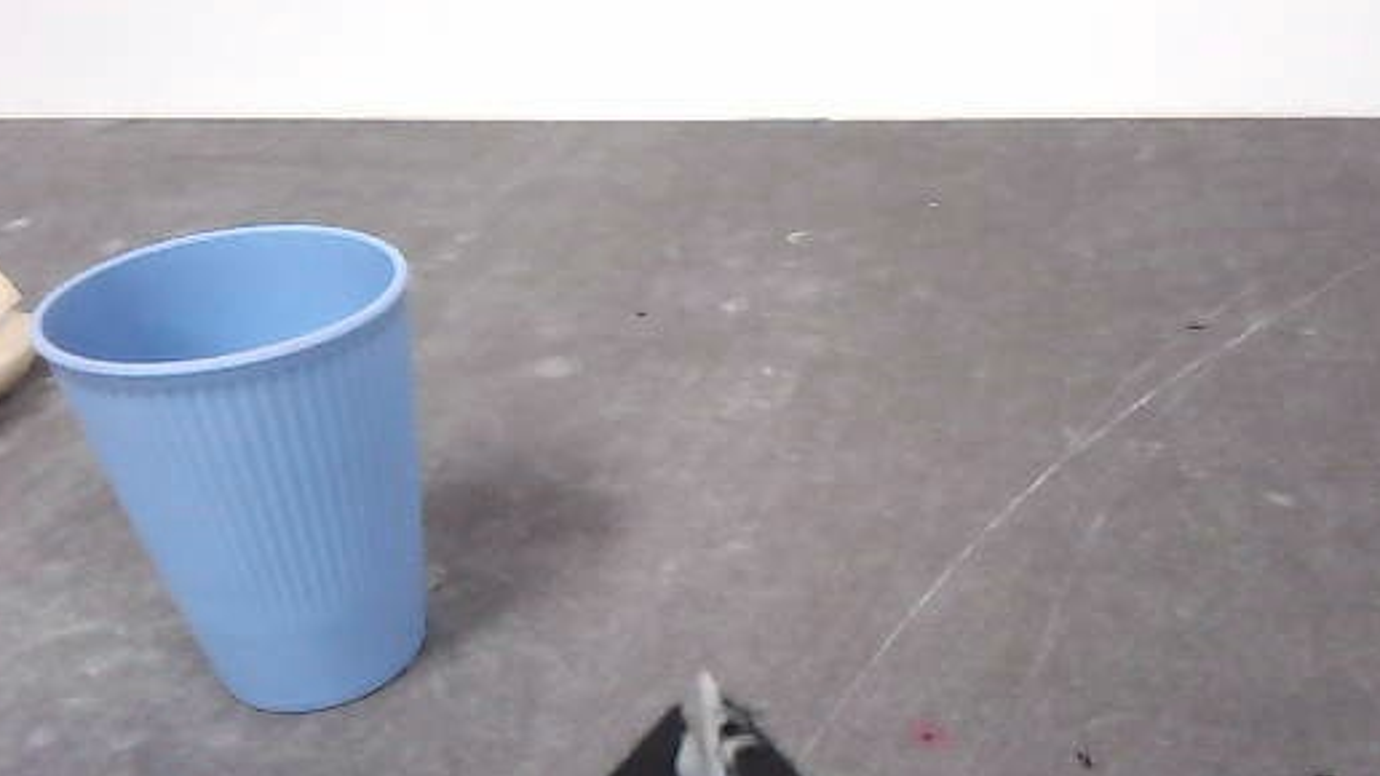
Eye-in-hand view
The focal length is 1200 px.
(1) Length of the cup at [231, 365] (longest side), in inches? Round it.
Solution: 5in
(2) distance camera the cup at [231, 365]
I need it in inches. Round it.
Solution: 10in
